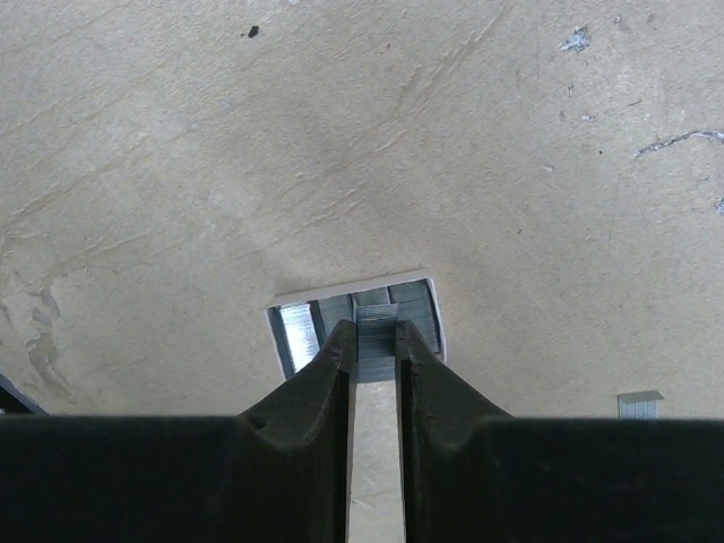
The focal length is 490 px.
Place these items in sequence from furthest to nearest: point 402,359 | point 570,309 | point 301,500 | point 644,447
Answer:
point 570,309
point 402,359
point 301,500
point 644,447

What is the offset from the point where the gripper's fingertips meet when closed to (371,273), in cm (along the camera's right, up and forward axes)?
(-0.1, 1.7, 1.8)

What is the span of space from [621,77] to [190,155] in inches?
5.40

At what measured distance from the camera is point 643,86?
0.480 ft

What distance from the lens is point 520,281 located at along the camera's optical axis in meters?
0.164

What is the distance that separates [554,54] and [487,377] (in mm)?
108

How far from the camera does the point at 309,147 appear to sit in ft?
0.520

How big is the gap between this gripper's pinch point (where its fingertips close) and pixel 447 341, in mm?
34

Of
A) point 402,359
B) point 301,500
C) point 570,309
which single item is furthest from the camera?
point 570,309

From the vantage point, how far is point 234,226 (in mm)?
167

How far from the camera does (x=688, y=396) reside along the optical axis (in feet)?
0.557

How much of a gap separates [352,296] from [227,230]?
0.156ft

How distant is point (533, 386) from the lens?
0.173m

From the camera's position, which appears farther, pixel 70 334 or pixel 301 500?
pixel 70 334

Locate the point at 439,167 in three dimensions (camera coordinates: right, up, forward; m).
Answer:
(0.025, 0.033, 0.157)

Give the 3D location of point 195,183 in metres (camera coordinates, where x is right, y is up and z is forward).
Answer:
(-0.055, 0.029, 0.164)

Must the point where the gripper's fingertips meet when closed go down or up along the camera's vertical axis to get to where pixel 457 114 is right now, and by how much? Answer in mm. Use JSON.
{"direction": "up", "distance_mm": 66}

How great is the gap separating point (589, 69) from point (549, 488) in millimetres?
149

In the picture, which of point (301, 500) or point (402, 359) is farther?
point (402, 359)

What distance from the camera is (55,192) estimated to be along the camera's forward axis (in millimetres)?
169

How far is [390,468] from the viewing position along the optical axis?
186 mm

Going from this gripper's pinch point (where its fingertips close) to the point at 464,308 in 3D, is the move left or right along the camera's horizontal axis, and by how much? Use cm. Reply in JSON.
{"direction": "right", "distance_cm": 3.1}

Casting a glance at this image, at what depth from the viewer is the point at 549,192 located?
156 mm

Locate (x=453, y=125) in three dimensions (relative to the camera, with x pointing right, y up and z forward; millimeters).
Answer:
(29, 46, 153)

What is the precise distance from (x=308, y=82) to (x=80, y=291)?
10.8 centimetres
